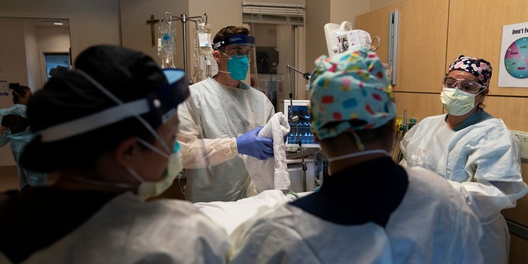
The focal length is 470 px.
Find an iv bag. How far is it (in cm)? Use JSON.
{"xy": [203, 52], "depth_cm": 233.4}
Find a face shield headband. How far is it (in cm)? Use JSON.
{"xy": [125, 110], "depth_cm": 77.8}
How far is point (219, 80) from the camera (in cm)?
198.4
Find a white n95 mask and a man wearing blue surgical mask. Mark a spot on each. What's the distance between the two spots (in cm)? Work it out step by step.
White n95 mask: at (166, 176), depth ≈ 91.0 cm
Man wearing blue surgical mask: at (223, 124), depth ≈ 189.0 cm
Offset across the image ≈ 12.0 cm
Depth offset = 189.0 - 91.0 = 98.0 cm
Straight-line distance = √(offset across the image² + depth offset²) = √(12.0² + 98.0²) = 98.7 cm
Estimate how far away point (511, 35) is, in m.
1.849
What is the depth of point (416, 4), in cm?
244.1
